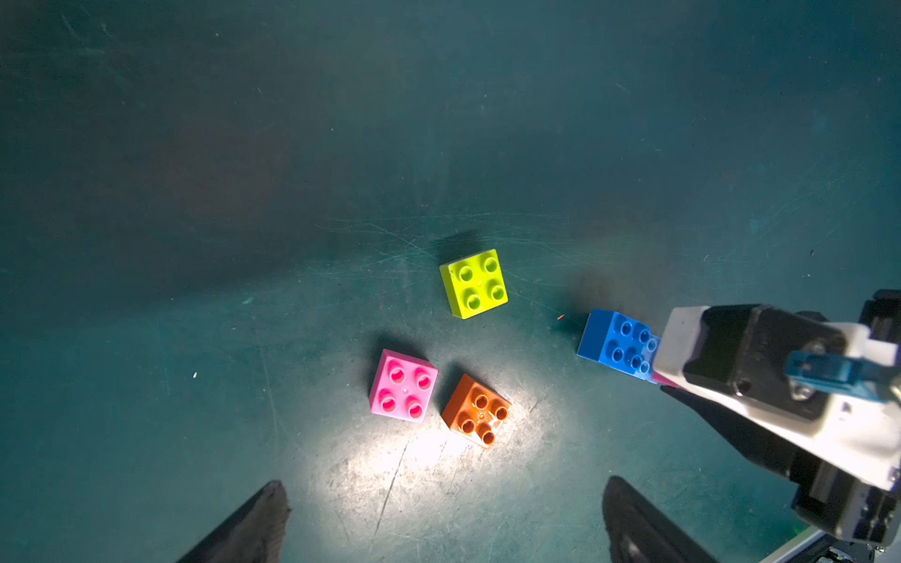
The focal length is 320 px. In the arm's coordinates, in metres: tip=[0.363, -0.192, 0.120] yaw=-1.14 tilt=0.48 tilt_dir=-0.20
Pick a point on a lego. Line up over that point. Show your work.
Lego: at (405, 376)
Where the gripper would land: (401, 374)
Gap right in the picture ~ 0.002 m
Gap up in the picture ~ -0.002 m
Picture right, in the arm's axes = (cos(yaw), sin(yaw)) = (cos(-1.14), sin(-1.14)) = (0.418, -0.909)
Picture up, in the arm's axes = (-sin(yaw), cos(yaw)) = (0.909, 0.418)
Move = gap right * picture right + gap up * picture up = 0.002 * (0.418, -0.909) + (-0.002) * (0.909, 0.418) = (-0.001, -0.003) m
Target = tip + move = (0.363, -0.192) + (-0.001, -0.003) = (0.362, -0.195) m
Length of the move = sqrt((-0.001)**2 + (-0.003)**2) = 0.003 m
Lined up before moving (within 0.02 m)? 0.003 < 0.02, so yes
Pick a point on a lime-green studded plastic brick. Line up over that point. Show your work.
Lime-green studded plastic brick: at (470, 276)
Where the gripper would land: (401, 374)
Gap right in the picture ~ 0.040 m
Gap up in the picture ~ 0.050 m
Picture right, in the arm's axes = (cos(yaw), sin(yaw)) = (cos(-1.14), sin(-1.14)) = (0.418, -0.909)
Picture up, in the arm's axes = (-sin(yaw), cos(yaw)) = (0.909, 0.418)
Move = gap right * picture right + gap up * picture up = 0.040 * (0.418, -0.909) + 0.050 * (0.909, 0.418) = (0.062, -0.015) m
Target = tip + move = (0.363, -0.192) + (0.062, -0.015) = (0.425, -0.207) m
Length of the move = sqrt(0.062**2 + (-0.015)**2) = 0.064 m
Lined up before moving (within 0.02 m)? 0.064 >= 0.02, so no
